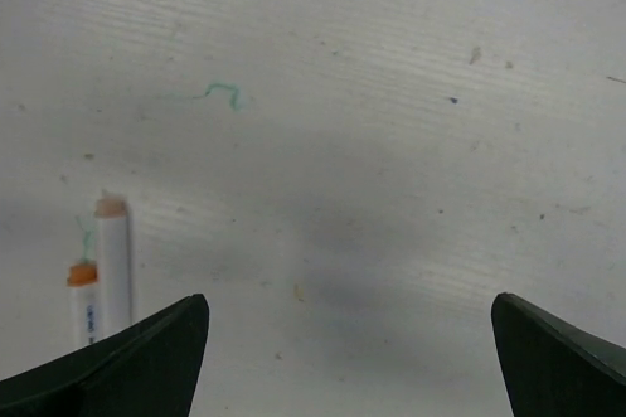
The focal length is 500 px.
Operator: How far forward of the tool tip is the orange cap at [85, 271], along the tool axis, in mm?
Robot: 44
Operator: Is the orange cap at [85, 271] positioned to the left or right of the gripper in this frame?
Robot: left
